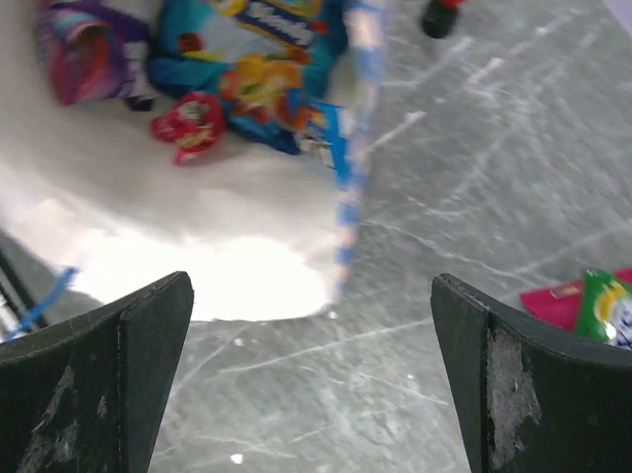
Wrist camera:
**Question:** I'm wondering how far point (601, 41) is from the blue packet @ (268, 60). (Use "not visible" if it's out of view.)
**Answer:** Roughly 39.6 centimetres.

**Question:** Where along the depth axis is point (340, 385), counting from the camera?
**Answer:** The depth is 39.4 centimetres.

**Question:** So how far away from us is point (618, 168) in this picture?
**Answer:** 44.0 centimetres.

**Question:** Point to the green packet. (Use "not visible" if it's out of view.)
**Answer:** (612, 310)

